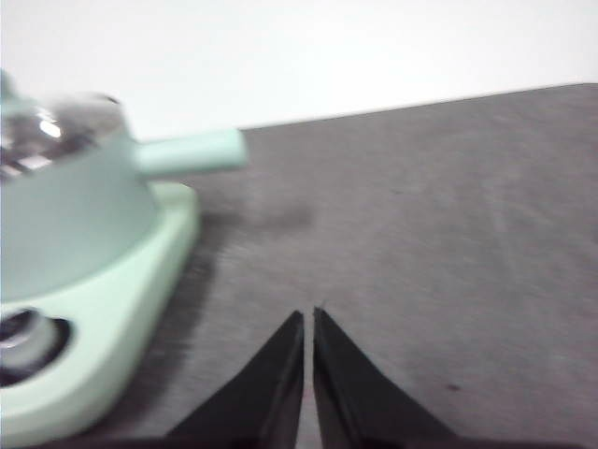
<question>Sideways distance, fingertips to the lid?
a) left: 17.8 cm
b) right: 17.8 cm</question>
<answer>a</answer>
<question>Homework: in the wrist camera image, how far above or below the gripper axis is the lid?
a) up: 2.4 cm
b) down: 2.4 cm</question>
<answer>a</answer>
<question>How far in front of the end effector tip, along its axis, is the lid?
a) 7.1 cm
b) 11.4 cm
c) 18.3 cm</question>
<answer>c</answer>
